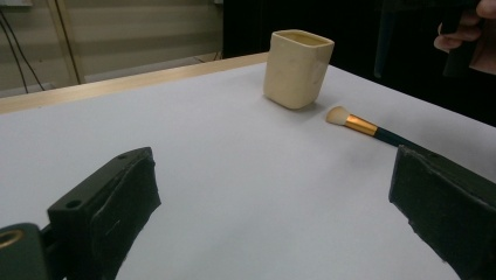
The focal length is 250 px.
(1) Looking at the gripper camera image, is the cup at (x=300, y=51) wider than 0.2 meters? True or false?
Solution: false
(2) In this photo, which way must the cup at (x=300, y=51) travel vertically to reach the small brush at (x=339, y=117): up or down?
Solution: down
